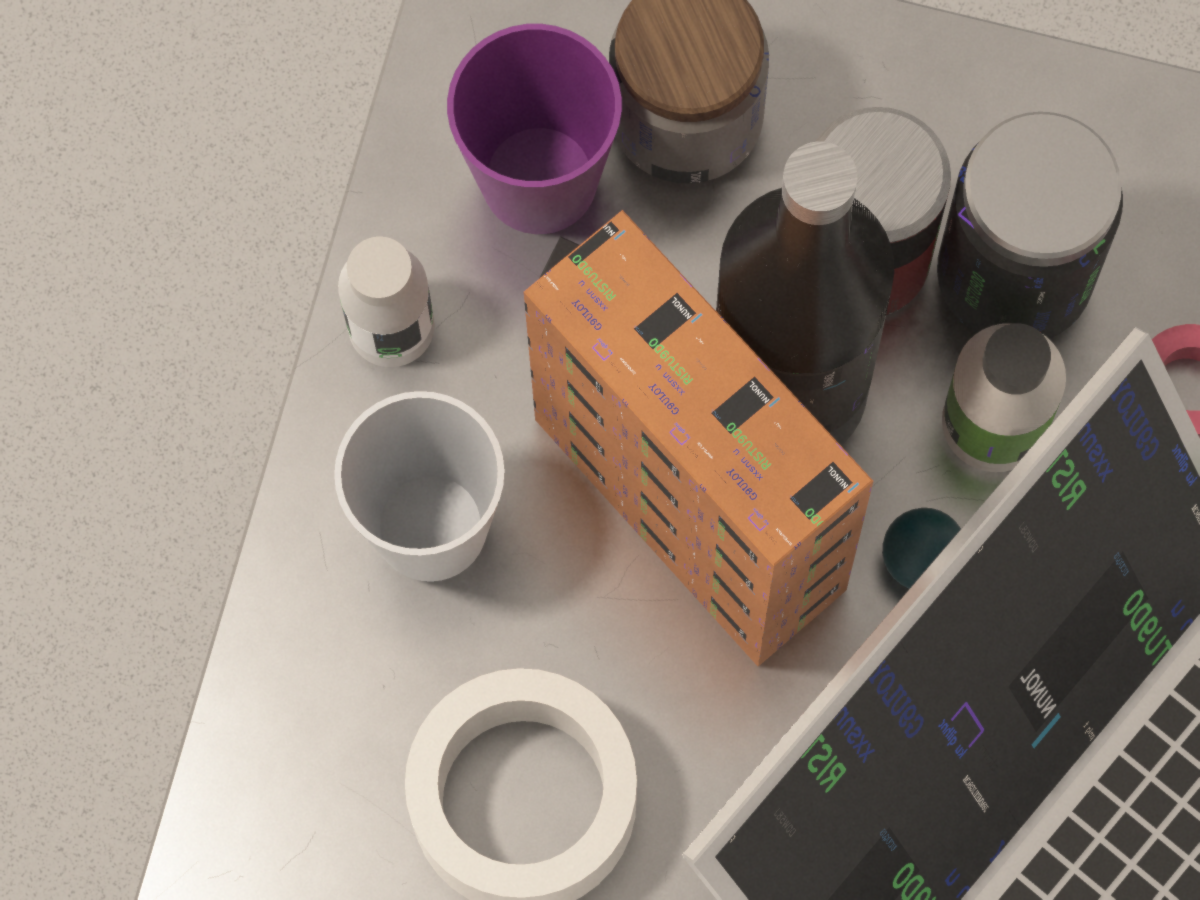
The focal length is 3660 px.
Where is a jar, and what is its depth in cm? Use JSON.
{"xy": [1030, 224], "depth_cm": 165.5}
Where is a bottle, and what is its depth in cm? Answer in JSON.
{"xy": [811, 285], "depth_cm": 154.8}
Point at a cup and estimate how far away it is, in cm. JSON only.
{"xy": [535, 123], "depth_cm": 179.8}
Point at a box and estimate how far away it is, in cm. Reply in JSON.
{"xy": [693, 438], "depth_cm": 155.4}
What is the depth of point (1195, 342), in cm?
175.5
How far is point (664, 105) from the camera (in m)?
1.709
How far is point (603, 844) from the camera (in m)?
1.662
